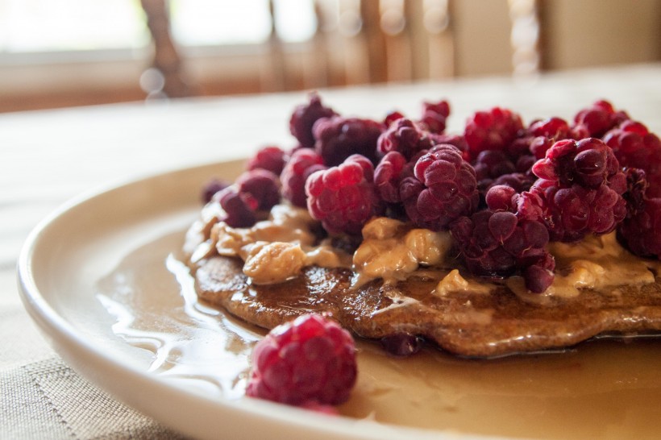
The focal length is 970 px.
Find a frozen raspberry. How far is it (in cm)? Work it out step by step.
Position in the image: (304, 363)
Opposite edges: (251, 375), (355, 353)
Apparent size = √((355 - 251)² + (375 - 353)²) = 106 px
Physical size ≈ 1.9 cm
Depth = focal length × physical size / apparent size = 970 × 1.9 / 106 = 17.4 cm
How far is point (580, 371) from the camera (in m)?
0.198
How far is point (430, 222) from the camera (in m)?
0.217
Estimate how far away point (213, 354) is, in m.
0.202
